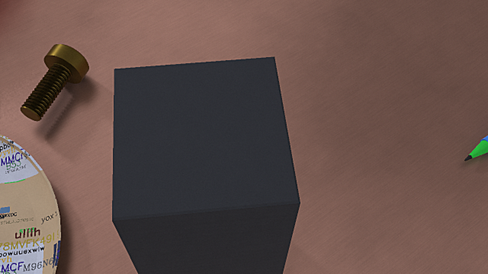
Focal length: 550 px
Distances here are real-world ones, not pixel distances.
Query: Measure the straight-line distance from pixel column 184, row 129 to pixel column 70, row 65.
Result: 0.220 metres.
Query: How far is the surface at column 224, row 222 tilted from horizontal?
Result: 90 degrees.
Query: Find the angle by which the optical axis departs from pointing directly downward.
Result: 31 degrees.
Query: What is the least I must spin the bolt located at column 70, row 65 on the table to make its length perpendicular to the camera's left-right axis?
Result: 21 degrees.
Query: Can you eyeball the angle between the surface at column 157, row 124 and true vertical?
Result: 90 degrees.
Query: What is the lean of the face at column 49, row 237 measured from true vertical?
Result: 62 degrees.
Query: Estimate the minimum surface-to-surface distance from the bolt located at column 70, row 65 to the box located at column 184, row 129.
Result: 0.112 metres.
